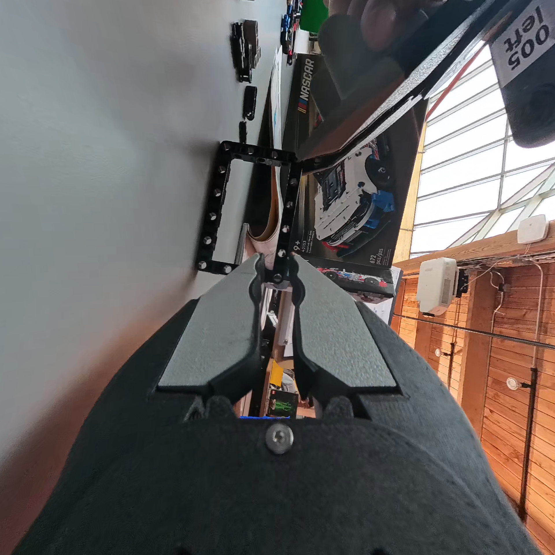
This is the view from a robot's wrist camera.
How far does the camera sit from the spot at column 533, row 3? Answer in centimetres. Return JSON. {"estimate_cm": 13.6}
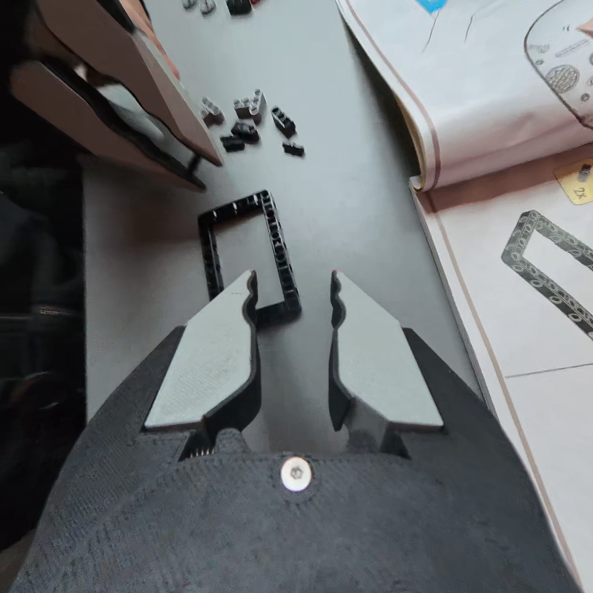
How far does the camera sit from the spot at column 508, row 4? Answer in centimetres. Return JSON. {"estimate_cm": 14.4}
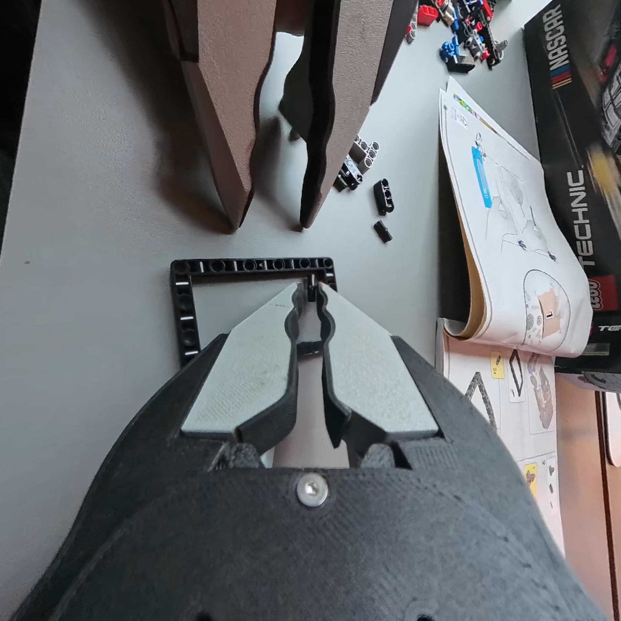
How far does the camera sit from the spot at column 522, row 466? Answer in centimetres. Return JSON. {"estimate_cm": 24.5}
